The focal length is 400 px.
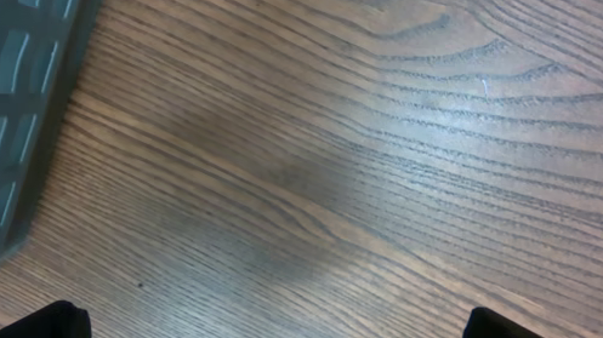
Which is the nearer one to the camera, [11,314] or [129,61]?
[129,61]

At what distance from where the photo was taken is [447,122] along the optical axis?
0.222 metres

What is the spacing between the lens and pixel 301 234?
0.233 meters

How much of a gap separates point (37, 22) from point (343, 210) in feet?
0.571

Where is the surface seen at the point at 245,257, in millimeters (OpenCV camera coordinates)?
(-34, 54, 235)

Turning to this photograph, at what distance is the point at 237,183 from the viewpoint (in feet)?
0.753

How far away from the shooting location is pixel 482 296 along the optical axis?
0.770 feet

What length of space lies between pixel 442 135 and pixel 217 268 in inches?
5.96

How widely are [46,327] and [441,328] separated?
22.1 centimetres

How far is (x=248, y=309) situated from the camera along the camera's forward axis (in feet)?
0.786

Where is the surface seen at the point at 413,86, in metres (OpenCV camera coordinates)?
(0.060, -0.044, 0.220)

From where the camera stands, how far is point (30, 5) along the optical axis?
0.486ft

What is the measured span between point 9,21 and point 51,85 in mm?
48

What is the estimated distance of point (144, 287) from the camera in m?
0.240

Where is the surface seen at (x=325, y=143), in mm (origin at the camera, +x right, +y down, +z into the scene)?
(13, -14, 225)

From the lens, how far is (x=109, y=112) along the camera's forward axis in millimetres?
226

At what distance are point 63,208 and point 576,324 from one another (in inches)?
12.39

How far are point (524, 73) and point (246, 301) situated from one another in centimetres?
20.2

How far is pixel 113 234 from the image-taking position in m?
0.235
